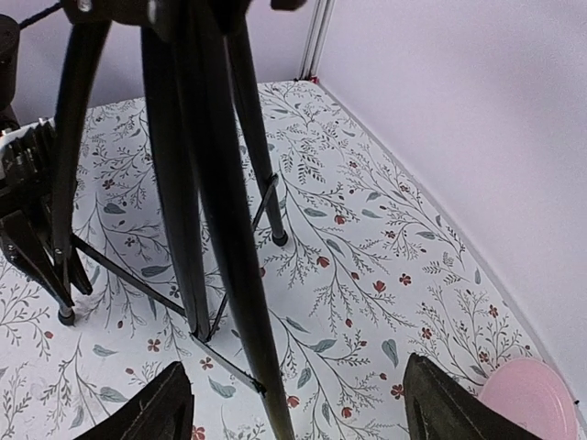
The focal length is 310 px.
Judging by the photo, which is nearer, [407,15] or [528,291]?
[528,291]

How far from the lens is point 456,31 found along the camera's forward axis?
379mm

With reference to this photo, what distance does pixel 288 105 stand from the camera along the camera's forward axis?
590 mm

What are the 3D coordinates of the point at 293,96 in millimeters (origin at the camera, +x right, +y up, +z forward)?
(-3, 253, 620)

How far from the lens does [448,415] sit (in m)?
0.062

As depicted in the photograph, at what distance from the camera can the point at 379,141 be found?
595 millimetres

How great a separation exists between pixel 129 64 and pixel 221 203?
24.96 inches

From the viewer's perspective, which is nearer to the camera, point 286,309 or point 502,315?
point 286,309

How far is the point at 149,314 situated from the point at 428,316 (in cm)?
31.5

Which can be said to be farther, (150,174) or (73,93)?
(150,174)

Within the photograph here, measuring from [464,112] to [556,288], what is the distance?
0.297 meters

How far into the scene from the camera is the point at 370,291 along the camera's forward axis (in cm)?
35.1

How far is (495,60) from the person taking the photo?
341mm

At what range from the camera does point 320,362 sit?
286 mm

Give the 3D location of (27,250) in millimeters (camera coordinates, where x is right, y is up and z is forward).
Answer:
(-179, -22, 155)

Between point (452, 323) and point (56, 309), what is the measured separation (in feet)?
1.500

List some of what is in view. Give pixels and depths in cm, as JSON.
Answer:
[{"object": "pink plate", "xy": [530, 401], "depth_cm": 26.8}]

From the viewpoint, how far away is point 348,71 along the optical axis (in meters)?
0.623
